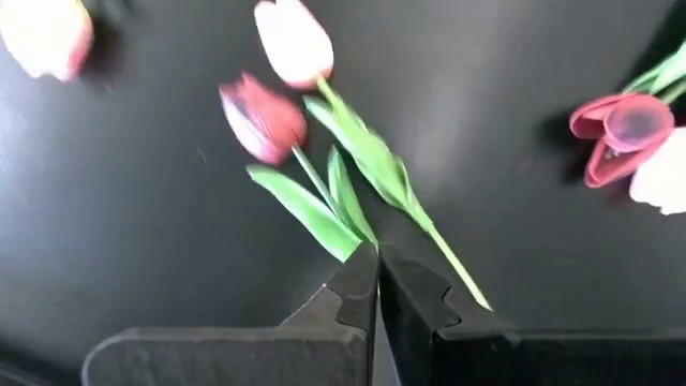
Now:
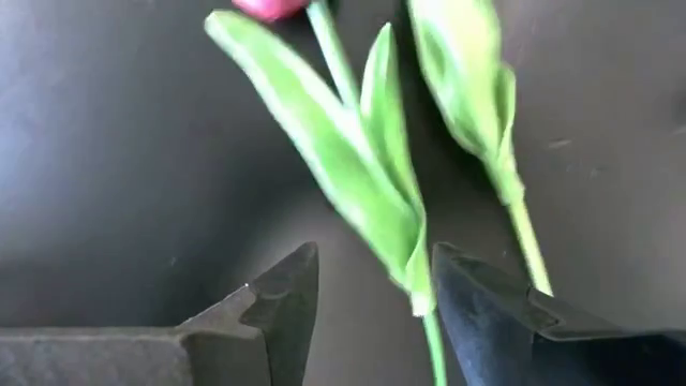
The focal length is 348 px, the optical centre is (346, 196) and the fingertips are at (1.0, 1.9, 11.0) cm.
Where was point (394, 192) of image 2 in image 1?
[358, 237]
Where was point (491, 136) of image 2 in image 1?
[401, 195]
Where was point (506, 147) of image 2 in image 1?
[411, 199]
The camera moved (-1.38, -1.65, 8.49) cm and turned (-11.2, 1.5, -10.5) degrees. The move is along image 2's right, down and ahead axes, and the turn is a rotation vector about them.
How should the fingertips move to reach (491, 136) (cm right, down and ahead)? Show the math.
Same point in image 1: (401, 195)
Lens distortion: small
Corrected for the turn = (401, 195) rotated by (11.2, -1.5, 10.5) degrees = (398, 136)
Parallax in x = 398 − 491 = -93 px
Pixels from centre = 398 − 346 = 52 px
Depth = (focal length × move right − pixels from centre × move ahead) / parallax = (348 × (-1.38) − 52 × 8.49) / (-93) = (-480.24 − 441.48) / (-93) = -921.72 / (-93) = 9.9 cm
Right of the camera = (x − centre x) × depth / focal length = (491 − 346) × 9.9 / 348 = 4.1 cm
Down from the camera = (y − centre y) × depth / focal length = (136 − 196) × 9.9 / 348 = -1.7 cm
From the fingertips = (right, down, depth) − fingertips = (4.1, -1.7, 9.9) − (1.0, 1.9, 11.0) = (3.1, -3.6, -1.1) cm
Would the fingertips close on that exact spot? no
